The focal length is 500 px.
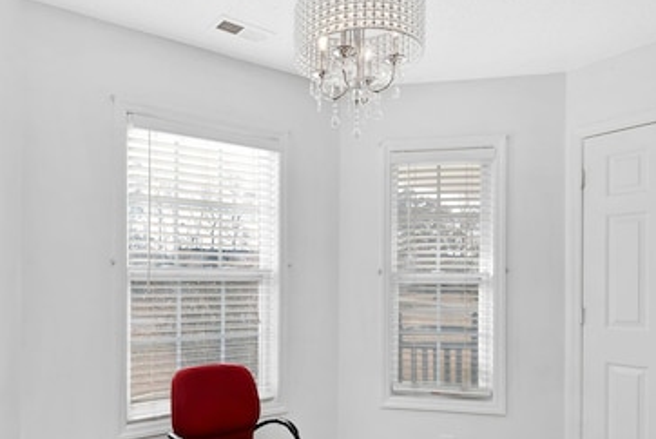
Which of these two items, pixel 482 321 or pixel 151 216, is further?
pixel 482 321

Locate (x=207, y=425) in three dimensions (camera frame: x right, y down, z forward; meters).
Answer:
(-0.61, 1.03, 2.33)

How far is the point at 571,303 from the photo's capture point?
3.14 m

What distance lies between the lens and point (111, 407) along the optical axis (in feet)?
7.36

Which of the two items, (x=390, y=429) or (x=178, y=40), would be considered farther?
(x=390, y=429)

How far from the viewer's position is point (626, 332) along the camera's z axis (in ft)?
9.67

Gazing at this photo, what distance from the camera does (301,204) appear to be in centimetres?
315

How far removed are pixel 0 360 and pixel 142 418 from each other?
76cm

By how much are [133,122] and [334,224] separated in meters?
1.42

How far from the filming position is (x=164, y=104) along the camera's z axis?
102 inches

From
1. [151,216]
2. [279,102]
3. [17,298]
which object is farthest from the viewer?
[279,102]

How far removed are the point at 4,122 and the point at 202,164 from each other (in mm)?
982

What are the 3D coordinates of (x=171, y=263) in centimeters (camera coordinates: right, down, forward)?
(-84, 24, 254)

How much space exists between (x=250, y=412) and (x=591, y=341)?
2.02m

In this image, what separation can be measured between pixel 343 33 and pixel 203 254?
144cm

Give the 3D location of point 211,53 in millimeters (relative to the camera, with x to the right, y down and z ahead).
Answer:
(-675, -913, 2828)

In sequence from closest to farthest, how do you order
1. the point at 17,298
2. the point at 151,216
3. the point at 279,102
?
the point at 17,298 → the point at 151,216 → the point at 279,102

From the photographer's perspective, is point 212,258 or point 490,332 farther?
point 490,332

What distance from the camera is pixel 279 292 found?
2955 mm

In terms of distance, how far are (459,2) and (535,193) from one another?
1.30 m

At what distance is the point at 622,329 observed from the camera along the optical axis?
2.96 metres

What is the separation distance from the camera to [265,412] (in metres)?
2.82

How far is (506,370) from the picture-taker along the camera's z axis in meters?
3.14
